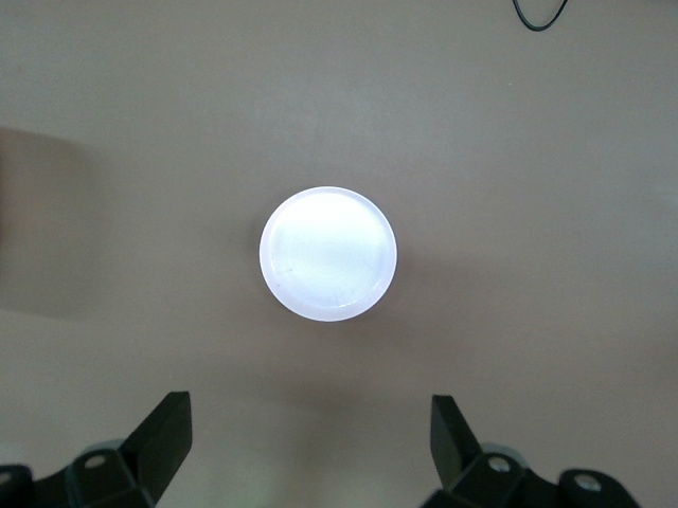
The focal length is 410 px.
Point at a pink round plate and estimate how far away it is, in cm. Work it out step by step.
Position in the image: (327, 254)
Endpoints: (259, 254), (396, 254)
Apparent span = 396 − 259 = 137 px
Physical span ≈ 18.6 cm
Distance from the camera = focal length × physical span ÷ apparent span = 410 × 18.6 ÷ 137 = 55.7 cm
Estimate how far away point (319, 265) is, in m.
0.57
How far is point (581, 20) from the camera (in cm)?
50.4
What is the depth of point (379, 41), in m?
0.52
